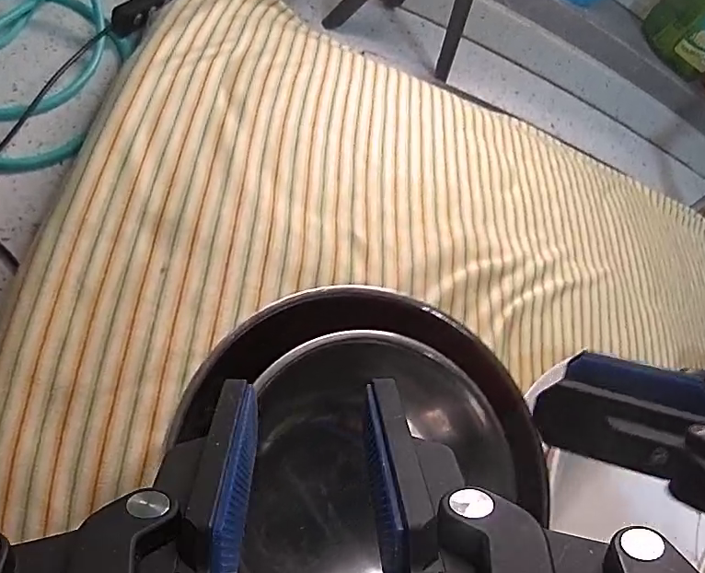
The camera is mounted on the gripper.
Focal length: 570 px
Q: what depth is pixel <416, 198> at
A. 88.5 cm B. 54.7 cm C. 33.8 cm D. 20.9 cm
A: C
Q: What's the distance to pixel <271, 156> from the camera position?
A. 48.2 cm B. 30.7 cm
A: B
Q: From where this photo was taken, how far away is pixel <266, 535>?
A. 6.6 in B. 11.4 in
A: A
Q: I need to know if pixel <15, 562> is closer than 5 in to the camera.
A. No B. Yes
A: B
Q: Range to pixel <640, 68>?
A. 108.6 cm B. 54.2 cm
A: B
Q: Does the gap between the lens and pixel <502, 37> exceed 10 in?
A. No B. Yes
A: B
